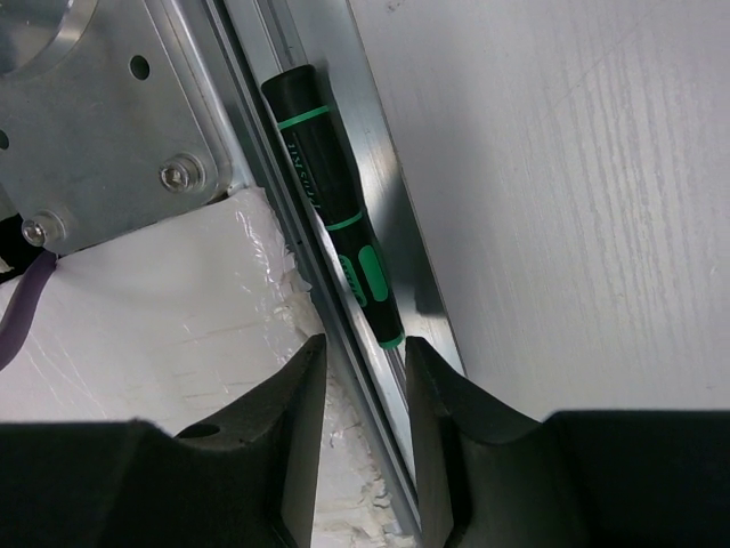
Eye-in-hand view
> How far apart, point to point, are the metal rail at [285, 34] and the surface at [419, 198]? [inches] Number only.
2
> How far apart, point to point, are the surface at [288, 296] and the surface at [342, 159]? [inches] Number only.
2
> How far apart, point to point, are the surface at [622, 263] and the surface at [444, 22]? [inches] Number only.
3
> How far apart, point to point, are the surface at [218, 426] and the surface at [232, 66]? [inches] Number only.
4
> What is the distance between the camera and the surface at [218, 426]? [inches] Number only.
3
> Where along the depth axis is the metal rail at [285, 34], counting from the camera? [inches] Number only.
5
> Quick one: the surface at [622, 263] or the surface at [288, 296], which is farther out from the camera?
surface at [288, 296]
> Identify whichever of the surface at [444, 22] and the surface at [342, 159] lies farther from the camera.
surface at [342, 159]
